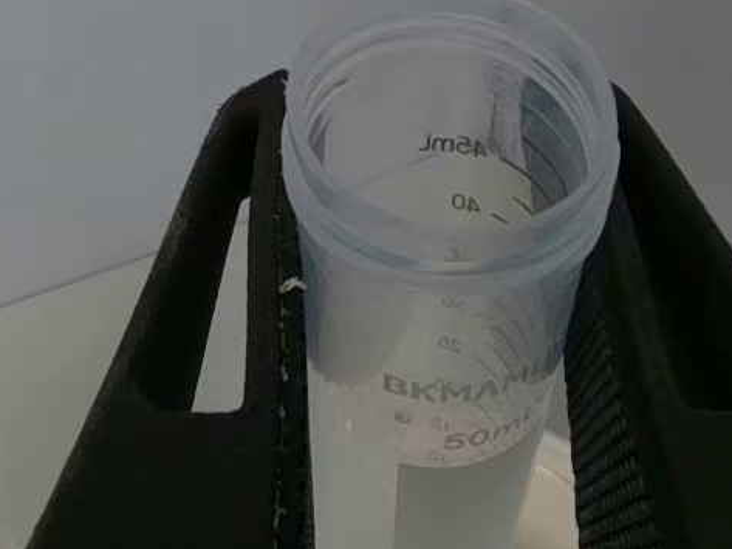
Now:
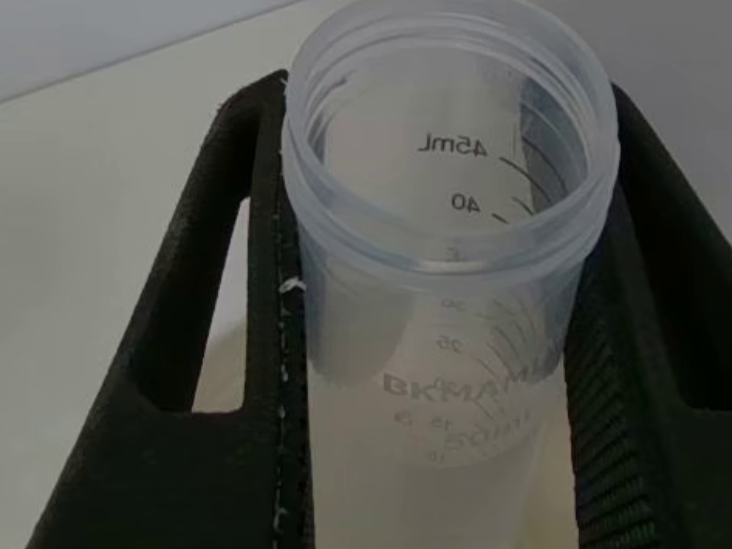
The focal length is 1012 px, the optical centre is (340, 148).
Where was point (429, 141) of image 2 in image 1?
moved
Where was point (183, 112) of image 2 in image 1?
hidden
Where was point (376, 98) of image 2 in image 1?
moved
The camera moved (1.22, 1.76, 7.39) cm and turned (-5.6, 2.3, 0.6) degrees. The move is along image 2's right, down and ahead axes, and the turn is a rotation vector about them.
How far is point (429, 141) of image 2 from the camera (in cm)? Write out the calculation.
Match in image 1: it moved, so can't triangulate
Depth by eye ≈ 11.9 cm
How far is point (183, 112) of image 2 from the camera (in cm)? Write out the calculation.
Match in image 1: hidden, so can't triangulate
Depth by eye ≈ 28.6 cm
